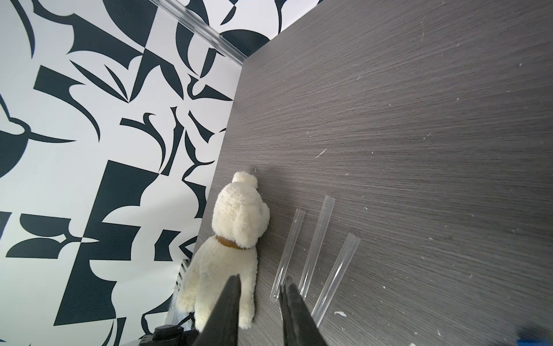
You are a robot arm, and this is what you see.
[INFO] pixel (100, 293) depth estimate: 54.8 cm
[INFO] deeper of pixel (220, 281) and pixel (246, 103): Pixel (246, 103)
[INFO] depth reading for pixel (416, 253): 20.2 cm
[INFO] pixel (171, 312) distance from viewpoint: 64.2 cm
[INFO] distance camera to pixel (418, 320): 18.8 cm
